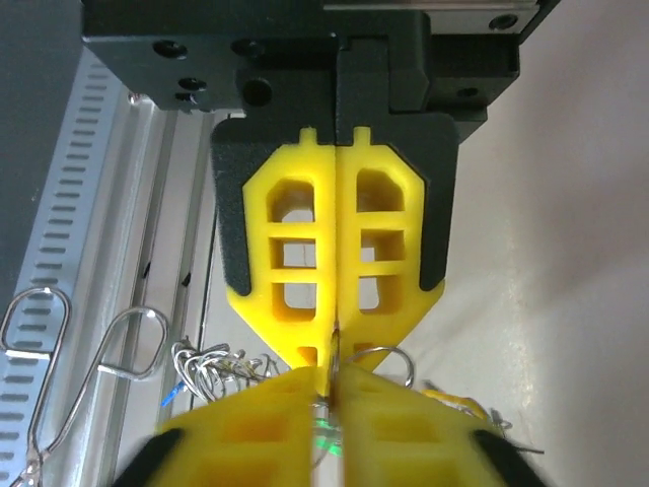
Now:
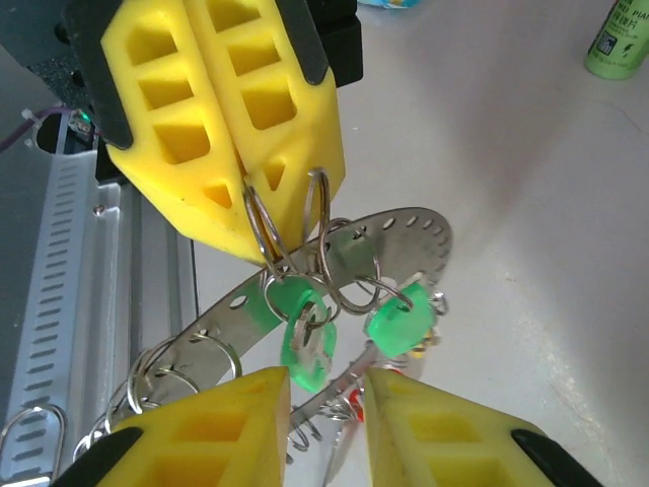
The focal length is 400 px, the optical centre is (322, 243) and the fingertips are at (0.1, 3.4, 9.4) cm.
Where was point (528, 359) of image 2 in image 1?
[509, 383]
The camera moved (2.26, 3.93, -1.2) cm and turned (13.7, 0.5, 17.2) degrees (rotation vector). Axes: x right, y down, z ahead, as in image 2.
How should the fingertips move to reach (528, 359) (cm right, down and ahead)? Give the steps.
Same point in image 1: (509, 383)
Lens distortion: small
Corrected for the turn = (509, 383) rotated by (-13.7, -0.5, -17.2) degrees = (575, 429)
Disparity in y = 429 - 359 = 70 px
Pixels from centre = 429 - 243 = 186 px
Depth = (focal length · move down - pixels from centre · move ahead) / disparity = (400 · 3.93 - 186 · (-1.2)) / 70 = (1572 - (-223.2)) / 70 = 1795.2 / 70 = 25.6 cm
Right of the camera ≈ 13.4 cm
Down from the camera ≈ 7.5 cm
Offset = (right, down, depth) - fingertips = (13.4, 7.5, 25.6) - (0.1, 3.4, 9.4) = (13.3, 4.1, 16.2) cm
Would the fingertips close on that exact spot? no
